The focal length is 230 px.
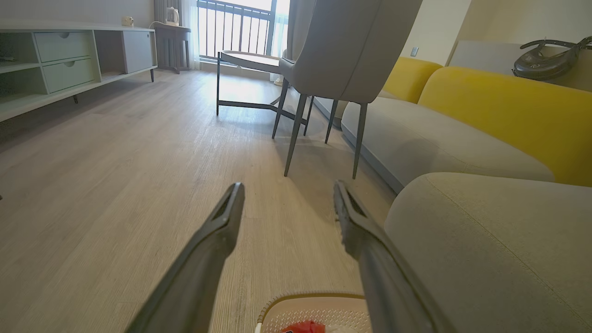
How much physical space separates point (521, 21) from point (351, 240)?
9.723ft

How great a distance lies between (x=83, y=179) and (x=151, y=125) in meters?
0.643

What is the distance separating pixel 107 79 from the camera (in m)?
1.621

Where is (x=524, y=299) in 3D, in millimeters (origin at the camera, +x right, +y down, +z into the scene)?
(384, 236, 353)

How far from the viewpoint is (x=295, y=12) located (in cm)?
296.7

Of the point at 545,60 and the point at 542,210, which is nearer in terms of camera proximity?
the point at 542,210

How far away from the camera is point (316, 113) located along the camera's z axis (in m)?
2.291

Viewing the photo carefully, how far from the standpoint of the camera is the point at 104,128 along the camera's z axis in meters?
1.311

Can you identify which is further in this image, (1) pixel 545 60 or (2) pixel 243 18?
(2) pixel 243 18

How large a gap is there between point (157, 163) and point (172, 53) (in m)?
2.697

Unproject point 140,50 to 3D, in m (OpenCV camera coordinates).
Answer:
(-1.397, -0.983, 2.004)

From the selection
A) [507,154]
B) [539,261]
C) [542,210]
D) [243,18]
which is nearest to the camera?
[539,261]

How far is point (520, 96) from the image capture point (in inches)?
46.96

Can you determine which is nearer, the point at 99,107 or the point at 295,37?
the point at 99,107

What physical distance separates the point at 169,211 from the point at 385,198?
94.5 centimetres

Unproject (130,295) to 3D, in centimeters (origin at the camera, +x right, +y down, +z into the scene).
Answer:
(-40.6, 33.6, 54.0)

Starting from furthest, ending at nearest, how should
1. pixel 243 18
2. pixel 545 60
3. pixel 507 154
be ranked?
pixel 243 18, pixel 545 60, pixel 507 154

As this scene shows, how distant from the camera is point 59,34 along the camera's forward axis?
1.163m

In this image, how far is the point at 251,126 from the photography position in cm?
171.3

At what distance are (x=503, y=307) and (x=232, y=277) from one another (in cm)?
59.9

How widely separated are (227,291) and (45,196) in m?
0.778

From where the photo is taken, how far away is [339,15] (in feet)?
2.672

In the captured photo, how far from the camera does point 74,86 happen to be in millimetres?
1319
